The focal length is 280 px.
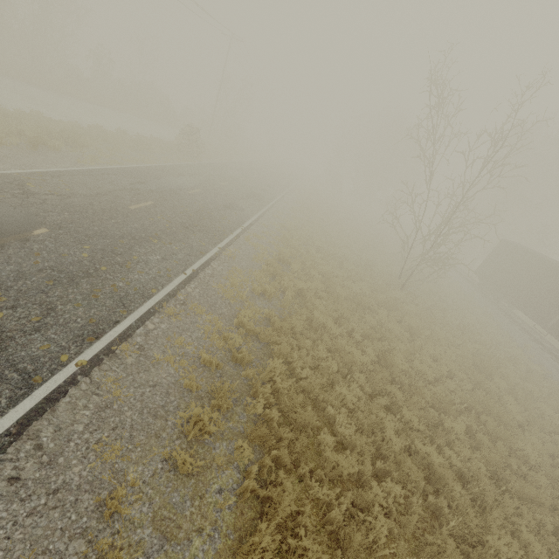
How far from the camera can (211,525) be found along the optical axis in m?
4.09

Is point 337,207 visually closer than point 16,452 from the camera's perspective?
No

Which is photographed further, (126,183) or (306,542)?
(126,183)

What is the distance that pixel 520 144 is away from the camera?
1271 inches

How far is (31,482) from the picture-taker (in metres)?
3.67

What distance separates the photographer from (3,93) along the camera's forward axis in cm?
1889

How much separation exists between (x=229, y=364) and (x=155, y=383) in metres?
1.74

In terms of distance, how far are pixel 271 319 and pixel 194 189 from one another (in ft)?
35.6

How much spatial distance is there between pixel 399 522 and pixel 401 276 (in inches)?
585

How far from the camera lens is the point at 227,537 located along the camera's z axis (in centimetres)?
408

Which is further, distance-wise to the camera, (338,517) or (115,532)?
(338,517)

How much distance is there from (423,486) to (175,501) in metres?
5.07

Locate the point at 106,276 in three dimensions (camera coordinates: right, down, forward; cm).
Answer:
(-446, -8, 719)

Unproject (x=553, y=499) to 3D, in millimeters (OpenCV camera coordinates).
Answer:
(7428, 5959, 7582)

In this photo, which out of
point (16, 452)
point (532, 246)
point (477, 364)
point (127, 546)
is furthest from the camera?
point (532, 246)

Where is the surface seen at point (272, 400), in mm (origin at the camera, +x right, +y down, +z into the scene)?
(-164, 2680, 6191)

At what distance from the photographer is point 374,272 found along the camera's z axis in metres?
16.8

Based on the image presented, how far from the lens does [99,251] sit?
788 centimetres

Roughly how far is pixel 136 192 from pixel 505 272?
1055 inches

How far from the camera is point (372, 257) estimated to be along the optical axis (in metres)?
20.7

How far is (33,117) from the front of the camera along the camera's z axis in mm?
16016

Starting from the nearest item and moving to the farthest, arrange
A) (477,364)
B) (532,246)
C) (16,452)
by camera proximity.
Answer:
(16,452) → (477,364) → (532,246)
